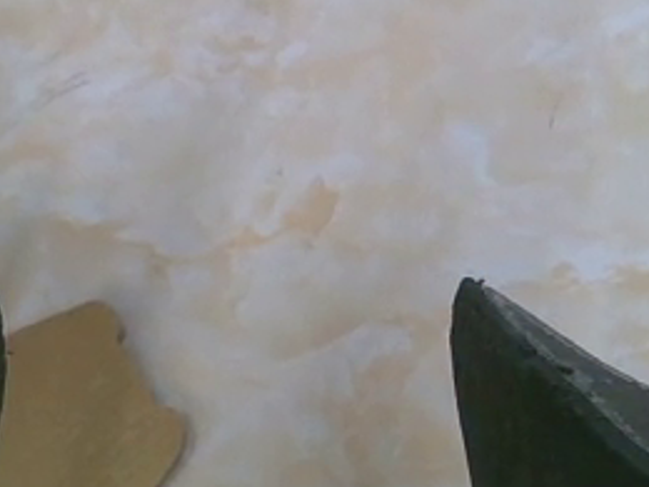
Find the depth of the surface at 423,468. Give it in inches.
The surface at 423,468 sits about 10.5in away.
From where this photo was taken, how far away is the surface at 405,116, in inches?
12.7in from the camera.
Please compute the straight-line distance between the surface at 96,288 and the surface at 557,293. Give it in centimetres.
The distance is about 14.2cm.
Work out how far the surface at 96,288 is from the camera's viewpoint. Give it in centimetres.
It's 31.2cm away.
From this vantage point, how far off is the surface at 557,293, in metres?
I'd estimate 0.284m.
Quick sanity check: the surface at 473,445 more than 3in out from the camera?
yes
